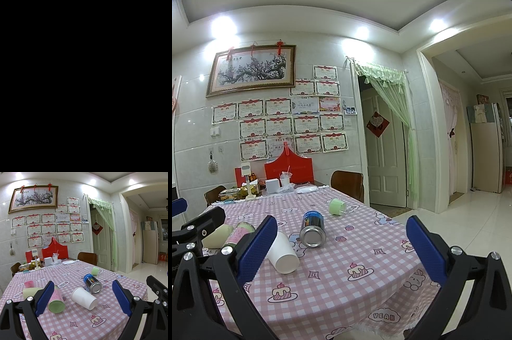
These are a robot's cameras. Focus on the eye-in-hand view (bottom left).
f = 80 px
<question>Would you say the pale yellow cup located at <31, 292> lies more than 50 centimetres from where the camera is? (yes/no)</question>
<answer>No</answer>
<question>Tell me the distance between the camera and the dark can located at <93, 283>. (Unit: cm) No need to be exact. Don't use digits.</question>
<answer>Thirty-six centimetres</answer>
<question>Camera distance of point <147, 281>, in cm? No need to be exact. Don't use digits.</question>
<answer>Ten centimetres</answer>
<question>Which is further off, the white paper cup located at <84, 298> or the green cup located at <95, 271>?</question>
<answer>The green cup</answer>
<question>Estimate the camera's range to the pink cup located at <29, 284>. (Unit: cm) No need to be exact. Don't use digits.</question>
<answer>Thirty-five centimetres</answer>
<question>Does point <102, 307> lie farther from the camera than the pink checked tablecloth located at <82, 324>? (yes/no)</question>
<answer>Yes</answer>
